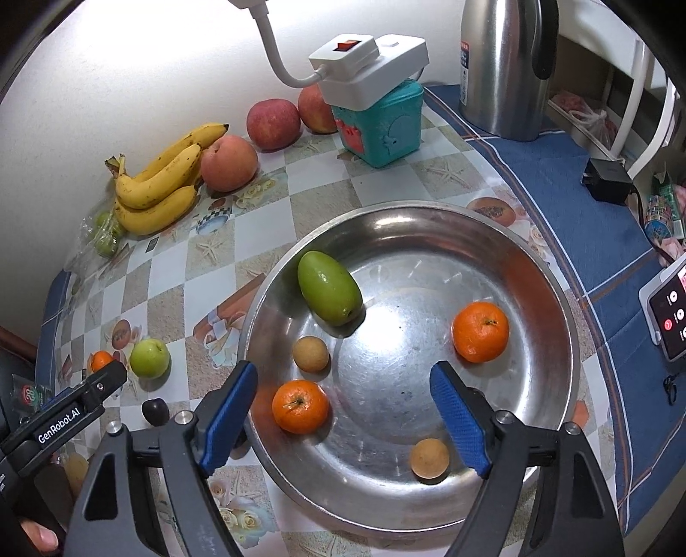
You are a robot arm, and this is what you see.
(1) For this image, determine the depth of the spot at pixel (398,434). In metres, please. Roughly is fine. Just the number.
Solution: 0.16
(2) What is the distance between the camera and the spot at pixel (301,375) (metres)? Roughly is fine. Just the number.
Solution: 0.19
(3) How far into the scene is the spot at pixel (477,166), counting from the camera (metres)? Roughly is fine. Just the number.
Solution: 0.23
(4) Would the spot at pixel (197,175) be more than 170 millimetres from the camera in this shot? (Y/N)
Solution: Y
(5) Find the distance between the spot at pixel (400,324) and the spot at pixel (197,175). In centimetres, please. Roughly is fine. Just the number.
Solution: 33
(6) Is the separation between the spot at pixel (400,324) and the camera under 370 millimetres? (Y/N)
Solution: Y
